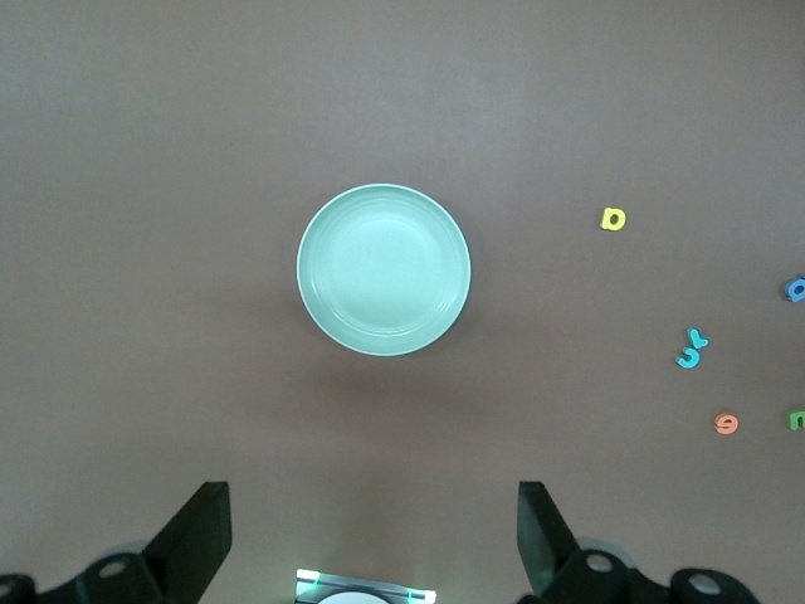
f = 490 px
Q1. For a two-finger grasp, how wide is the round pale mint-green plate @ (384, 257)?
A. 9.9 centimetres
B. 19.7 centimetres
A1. B

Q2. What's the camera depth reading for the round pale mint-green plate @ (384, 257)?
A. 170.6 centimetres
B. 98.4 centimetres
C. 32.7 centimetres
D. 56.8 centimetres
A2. D

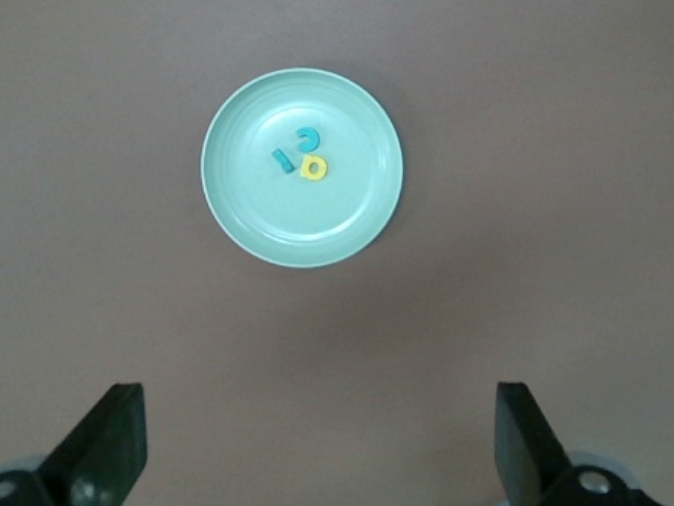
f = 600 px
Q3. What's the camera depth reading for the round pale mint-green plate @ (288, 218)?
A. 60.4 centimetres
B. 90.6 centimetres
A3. A

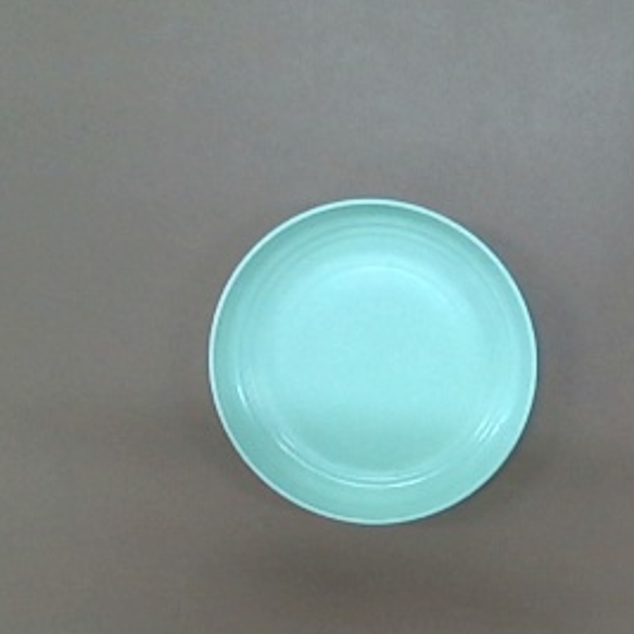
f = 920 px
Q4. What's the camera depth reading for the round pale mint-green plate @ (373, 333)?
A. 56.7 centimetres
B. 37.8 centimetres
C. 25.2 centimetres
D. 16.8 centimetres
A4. A

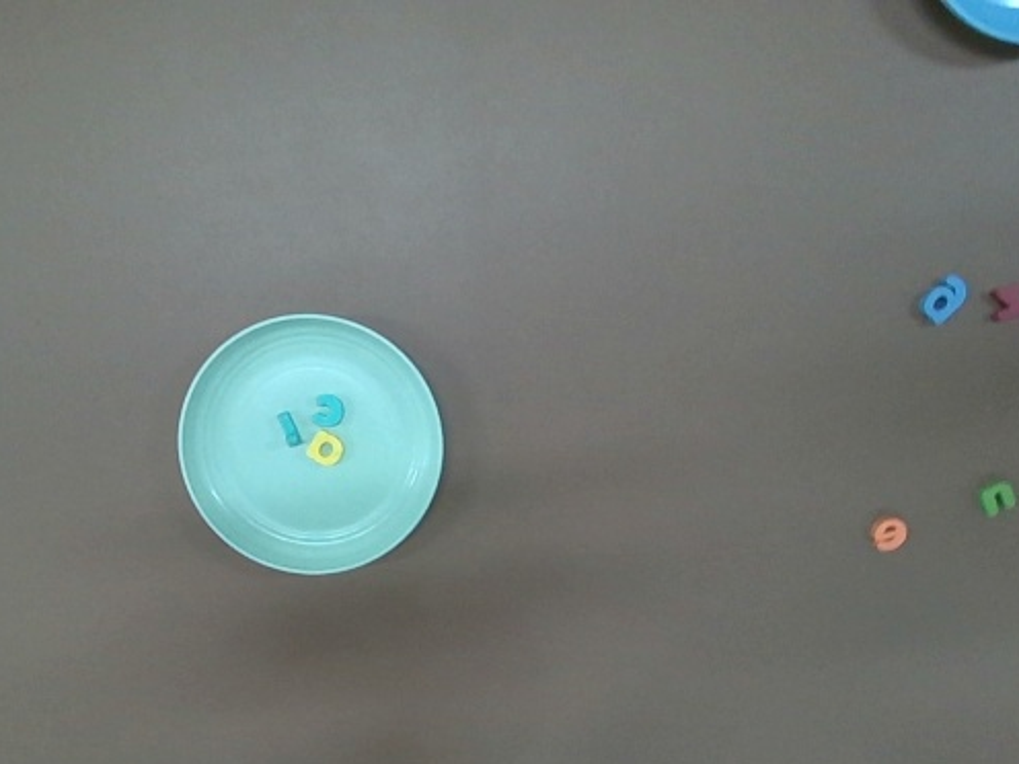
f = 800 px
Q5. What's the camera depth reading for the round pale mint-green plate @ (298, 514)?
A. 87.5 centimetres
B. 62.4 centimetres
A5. B

